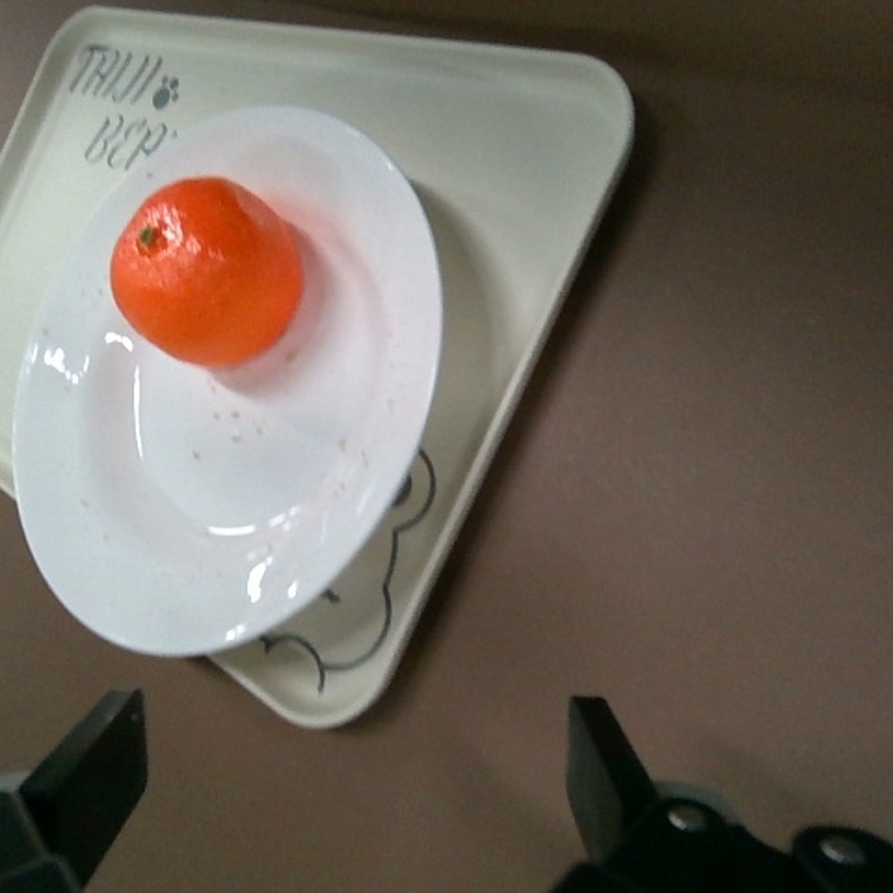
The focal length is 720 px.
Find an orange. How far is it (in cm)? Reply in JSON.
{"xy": [207, 270], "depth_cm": 25.7}
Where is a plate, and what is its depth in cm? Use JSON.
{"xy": [257, 503], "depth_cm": 29.0}
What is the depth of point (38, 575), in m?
0.356
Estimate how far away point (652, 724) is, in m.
0.212
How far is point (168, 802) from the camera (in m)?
0.291
